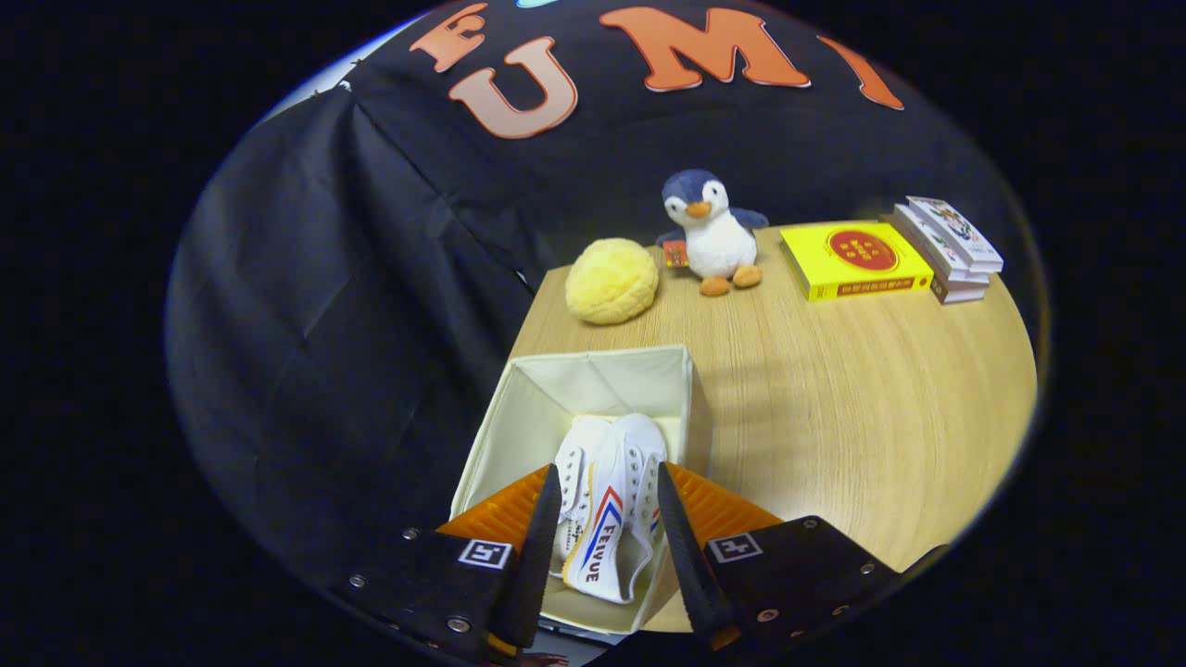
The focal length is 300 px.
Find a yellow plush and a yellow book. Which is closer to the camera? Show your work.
Yellow plush: at (611, 283), depth ≈ 45.6 cm
Yellow book: at (854, 260), depth ≈ 34.0 cm
Compare the depths: 34.0 < 45.6
Closer: yellow book
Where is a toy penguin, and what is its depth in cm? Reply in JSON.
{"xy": [714, 232], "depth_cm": 40.8}
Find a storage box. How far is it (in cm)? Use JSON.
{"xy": [558, 390], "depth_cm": 33.4}
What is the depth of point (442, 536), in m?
0.06
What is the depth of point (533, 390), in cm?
32.1
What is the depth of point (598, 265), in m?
0.46
